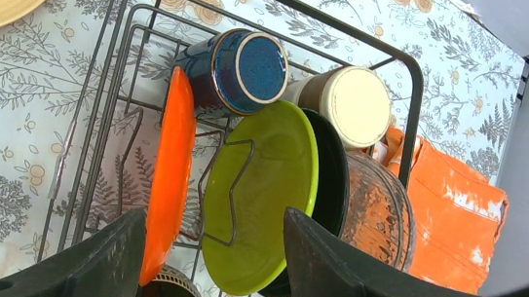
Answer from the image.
depth from camera, the rack seen at (144, 29) vs the red-orange plate seen at (172, 168): farther
To reach the red-orange plate seen at (172, 168), the green plate seen at (279, 178) would have to move horizontally in the image, toward the left.
To line up with the gripper, the rack seen at (144, 29) must be moved to the right in this image.
Looking at the dark blue mug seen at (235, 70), you'd find the gripper off to the left in this shot.
